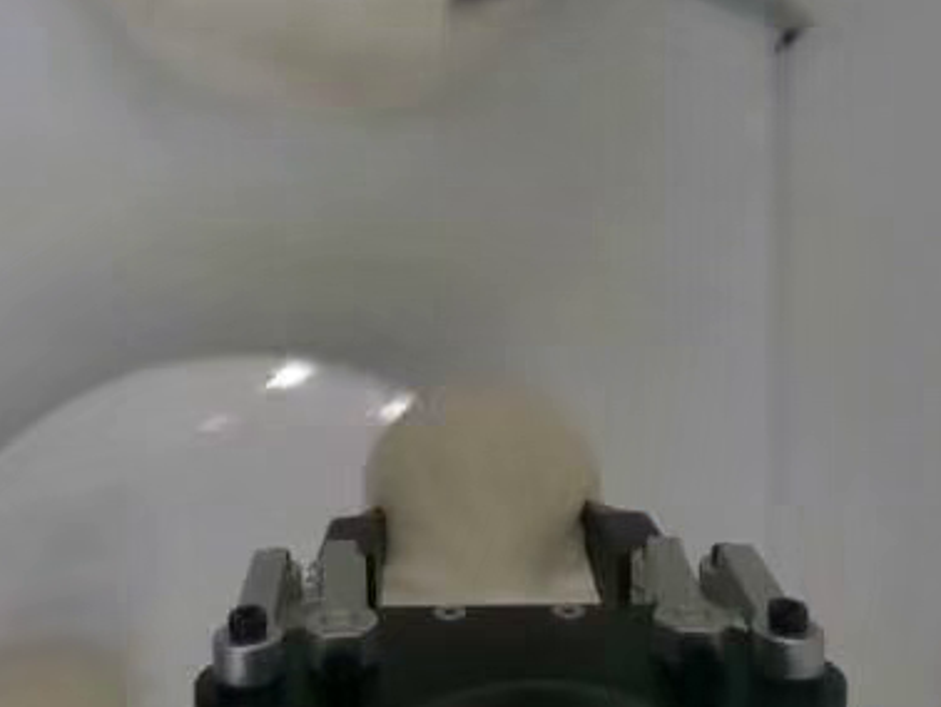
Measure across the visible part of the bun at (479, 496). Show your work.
Actual size ≈ 6.7 cm
Edge pixels: (367, 496), (598, 496)
Size in pixels = 598 - 367 = 231 px
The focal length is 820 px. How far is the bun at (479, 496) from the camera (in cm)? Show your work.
Depth = focal length * actual size / size in pixels = 820 * 6.7 / 231 = 23.8 cm
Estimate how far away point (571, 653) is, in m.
0.149
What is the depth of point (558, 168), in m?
0.465
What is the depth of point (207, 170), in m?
0.406
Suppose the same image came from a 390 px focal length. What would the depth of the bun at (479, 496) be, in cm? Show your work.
Depth = focal length * actual size / size in pixels = 390 * 6.7 / 231 = 11.3 cm
